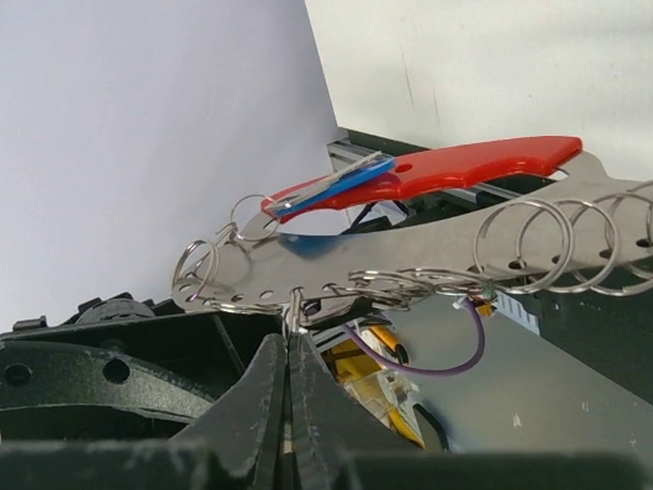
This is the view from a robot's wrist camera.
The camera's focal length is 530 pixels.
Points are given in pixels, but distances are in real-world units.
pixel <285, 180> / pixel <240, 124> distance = 105 millimeters
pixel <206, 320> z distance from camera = 194 millimeters
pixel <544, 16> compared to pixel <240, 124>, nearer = Pixel <544, 16>
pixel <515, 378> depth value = 571 millimeters
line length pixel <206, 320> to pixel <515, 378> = 464 millimeters
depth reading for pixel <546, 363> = 507 millimeters
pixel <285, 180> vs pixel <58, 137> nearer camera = Pixel <58, 137>
